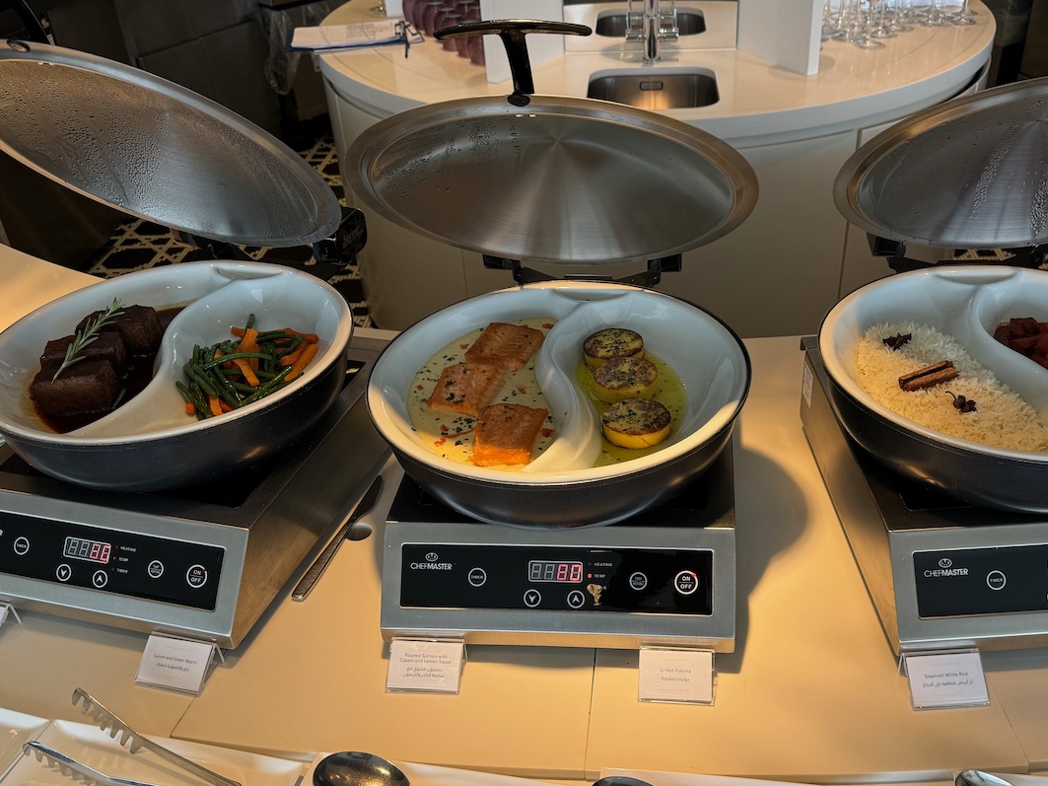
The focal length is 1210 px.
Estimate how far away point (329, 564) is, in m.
1.199
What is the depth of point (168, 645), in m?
1.097
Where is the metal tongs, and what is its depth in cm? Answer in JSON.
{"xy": [139, 746], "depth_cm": 99.6}
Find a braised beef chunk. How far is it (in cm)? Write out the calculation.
Pixel: (77, 388)
Endpoints: (30, 393), (119, 384)
Apparent span = √((119 - 30)² + (393 - 384)²) = 89 px
Real span ≈ 8.6 cm
Distance = focal length · real span / apparent span = 1210 · 8.6 / 89 = 116.9 cm
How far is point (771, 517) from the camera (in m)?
1.233
